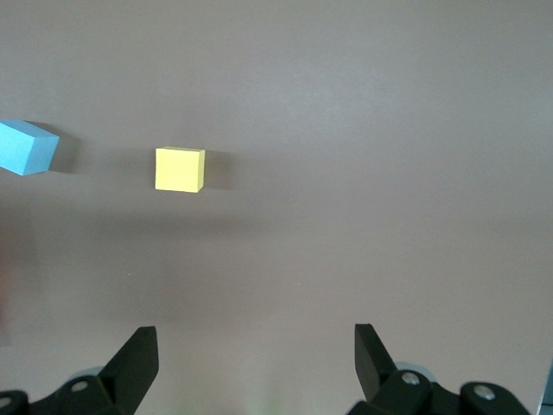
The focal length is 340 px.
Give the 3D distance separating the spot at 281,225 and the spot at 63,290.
40.1 centimetres.
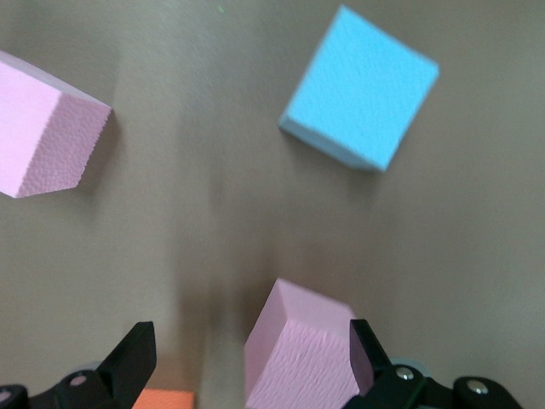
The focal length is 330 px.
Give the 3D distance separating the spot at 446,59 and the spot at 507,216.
12.6 centimetres.
